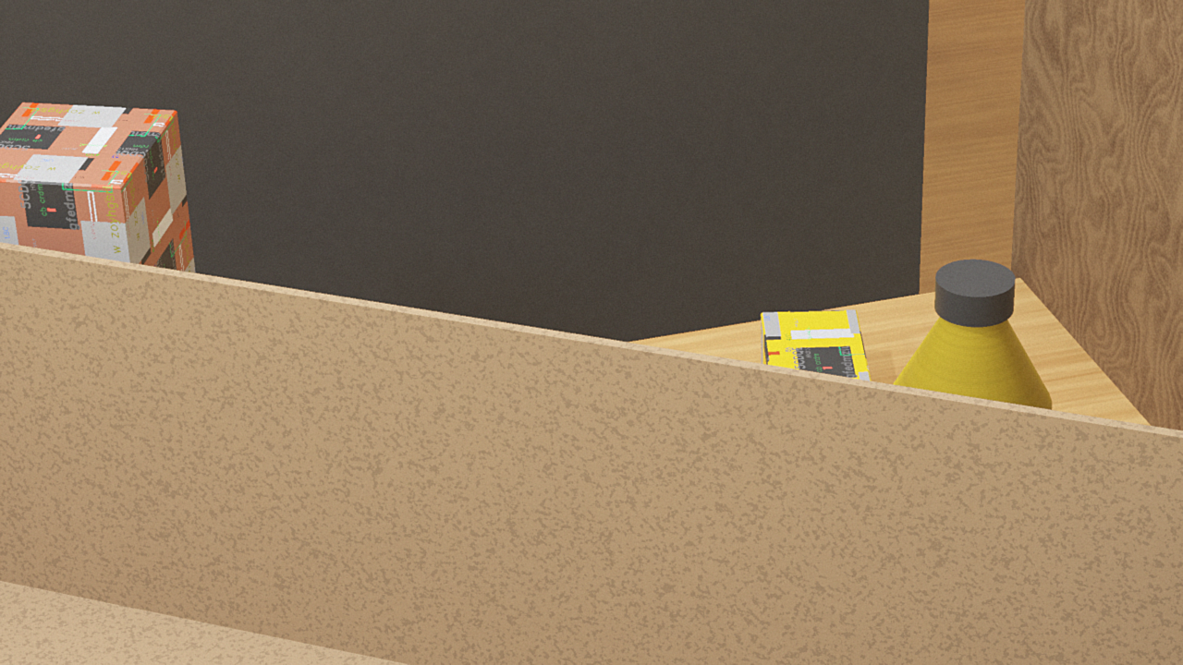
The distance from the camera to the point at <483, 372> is 103.7 cm.
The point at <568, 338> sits 101.7 cm from the camera.
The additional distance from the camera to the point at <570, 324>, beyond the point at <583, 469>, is 51.4 cm.
